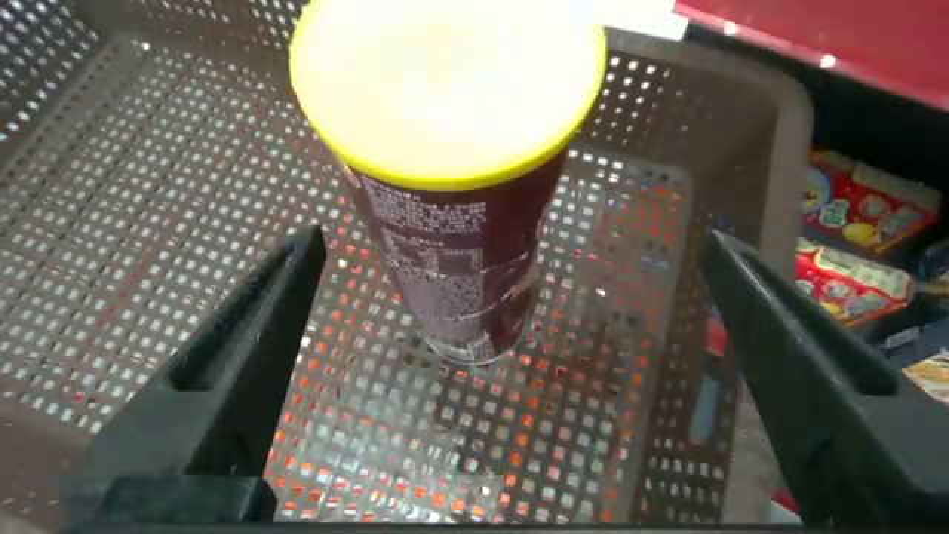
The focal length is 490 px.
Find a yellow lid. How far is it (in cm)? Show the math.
Position in the image: (447, 86)
Edges: (297, 95), (596, 95)
Size in pixels = 596 - 297 = 299 px
Physical size ≈ 6.6 cm
Distance = focal length × physical size / size in pixels = 490 × 6.6 / 299 = 10.8 cm
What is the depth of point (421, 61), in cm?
11.0
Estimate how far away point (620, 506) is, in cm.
28.0
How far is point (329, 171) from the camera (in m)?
0.35
